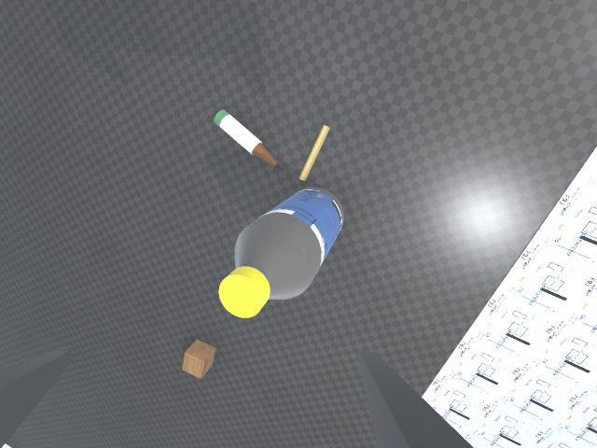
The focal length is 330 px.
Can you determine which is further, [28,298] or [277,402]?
[28,298]

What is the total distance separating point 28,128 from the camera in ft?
1.540

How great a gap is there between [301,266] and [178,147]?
0.858ft

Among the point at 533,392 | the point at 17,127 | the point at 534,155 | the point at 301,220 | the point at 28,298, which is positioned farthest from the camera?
the point at 533,392

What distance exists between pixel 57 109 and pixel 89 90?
0.065m

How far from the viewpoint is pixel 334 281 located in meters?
0.399

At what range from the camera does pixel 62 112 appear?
1.456 ft

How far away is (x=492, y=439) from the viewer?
1327 mm

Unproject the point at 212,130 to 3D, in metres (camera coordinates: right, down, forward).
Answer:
(-0.103, -0.112, 0.388)

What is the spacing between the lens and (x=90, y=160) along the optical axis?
45.3cm

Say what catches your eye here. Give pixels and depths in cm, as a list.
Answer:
- bottle (282, 251): 23.0 cm
- marker (243, 137): 36.1 cm
- cube (199, 358): 45.9 cm

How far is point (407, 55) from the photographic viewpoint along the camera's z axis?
1.015ft

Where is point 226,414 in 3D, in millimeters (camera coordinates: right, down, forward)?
(-115, 305, 520)

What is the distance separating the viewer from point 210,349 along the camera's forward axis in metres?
0.479

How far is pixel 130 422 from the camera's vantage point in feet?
1.966

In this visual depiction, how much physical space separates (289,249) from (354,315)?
210 millimetres

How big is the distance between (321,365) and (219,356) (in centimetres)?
15.7

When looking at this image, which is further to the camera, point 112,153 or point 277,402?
point 277,402
